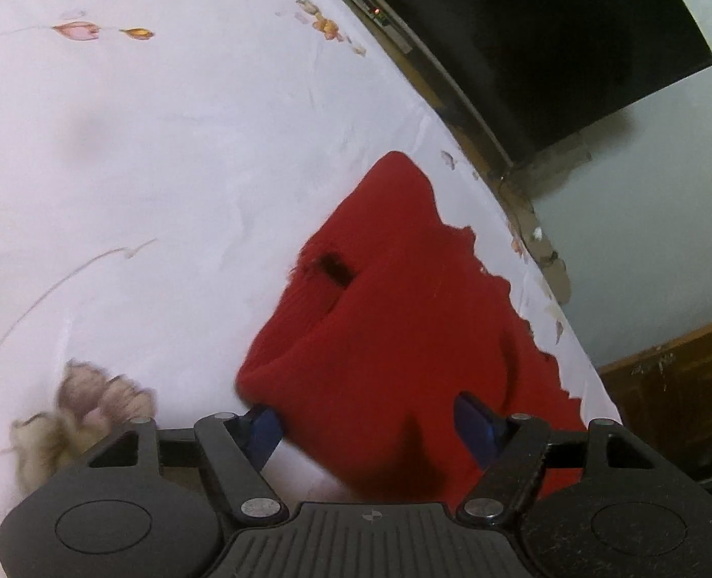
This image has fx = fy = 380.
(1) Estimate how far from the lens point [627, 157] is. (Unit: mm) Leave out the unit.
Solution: 937
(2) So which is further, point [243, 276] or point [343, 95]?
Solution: point [343, 95]
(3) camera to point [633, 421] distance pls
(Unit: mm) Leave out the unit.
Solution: 1248
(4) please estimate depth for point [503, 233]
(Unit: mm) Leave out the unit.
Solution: 453
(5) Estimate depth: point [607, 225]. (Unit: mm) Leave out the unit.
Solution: 1081
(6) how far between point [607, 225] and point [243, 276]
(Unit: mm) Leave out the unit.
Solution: 1315
